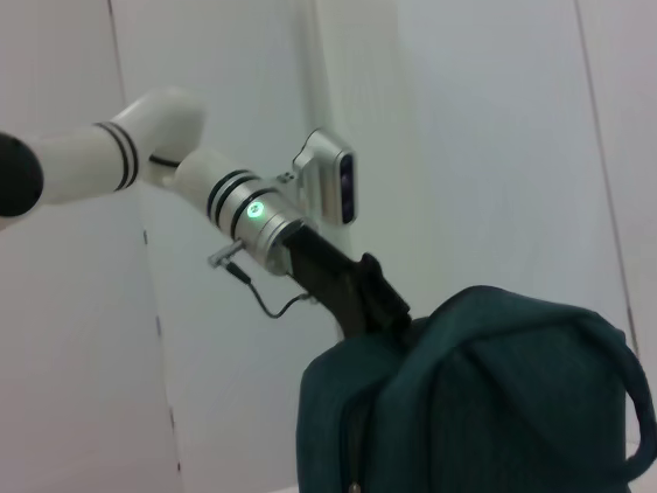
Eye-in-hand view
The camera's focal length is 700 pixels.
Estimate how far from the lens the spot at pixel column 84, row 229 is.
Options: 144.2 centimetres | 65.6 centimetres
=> 144.2 centimetres
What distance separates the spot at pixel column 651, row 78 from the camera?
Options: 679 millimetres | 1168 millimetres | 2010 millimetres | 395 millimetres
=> 679 millimetres
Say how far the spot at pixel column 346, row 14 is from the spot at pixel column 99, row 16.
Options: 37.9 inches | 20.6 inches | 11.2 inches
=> 20.6 inches
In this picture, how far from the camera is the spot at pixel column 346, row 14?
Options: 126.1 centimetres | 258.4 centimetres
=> 126.1 centimetres
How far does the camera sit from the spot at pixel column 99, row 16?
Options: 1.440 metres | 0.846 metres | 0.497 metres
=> 1.440 metres
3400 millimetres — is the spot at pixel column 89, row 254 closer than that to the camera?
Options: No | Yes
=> Yes
